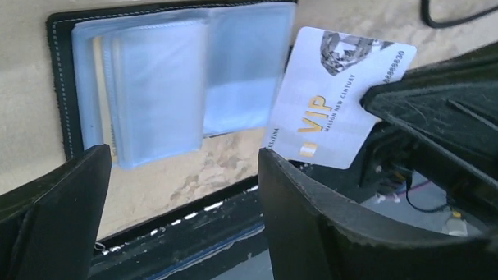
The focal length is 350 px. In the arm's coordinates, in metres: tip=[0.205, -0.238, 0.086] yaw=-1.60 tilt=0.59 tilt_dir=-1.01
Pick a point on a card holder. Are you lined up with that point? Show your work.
Card holder: pixel (168, 68)
Going straight down, the gripper lands at: (131, 89)
Offset right in the picture: about 0.022 m
Offset up in the picture: about 0.008 m
Picture right, in the arm's axes = (cos(yaw), sin(yaw)) = (cos(-1.60), sin(-1.60)) = (-0.029, -1.000)
Picture up, in the arm's axes = (-sin(yaw), cos(yaw)) = (1.000, -0.029)
Move = offset right * picture right + offset up * picture up = 0.022 * (-0.029, -1.000) + 0.008 * (1.000, -0.029) = (0.007, -0.022) m
New position = tip + move = (0.205, -0.238) + (0.007, -0.022) = (0.212, -0.260) m
Length of the move = sqrt(0.007^2 + (-0.022)^2) = 0.023 m
Lined up (within 0.02 m)? 0.023 >= 0.02, so no
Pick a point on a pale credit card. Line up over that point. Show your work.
Pale credit card: pixel (342, 63)
Going straight down, the gripper lands at: (131, 89)
Offset right in the picture: about 0.080 m
Offset up in the picture: about 0.027 m
Picture right, in the arm's axes = (cos(yaw), sin(yaw)) = (cos(-1.60), sin(-1.60)) = (-0.029, -1.000)
Picture up, in the arm's axes = (-sin(yaw), cos(yaw)) = (1.000, -0.029)
Move = offset right * picture right + offset up * picture up = 0.080 * (-0.029, -1.000) + 0.027 * (1.000, -0.029) = (0.025, -0.081) m
New position = tip + move = (0.205, -0.238) + (0.025, -0.081) = (0.230, -0.319) m
Length of the move = sqrt(0.025^2 + (-0.081)^2) = 0.085 m
Lined up before moving (within 0.02 m)? 0.085 >= 0.02, so no
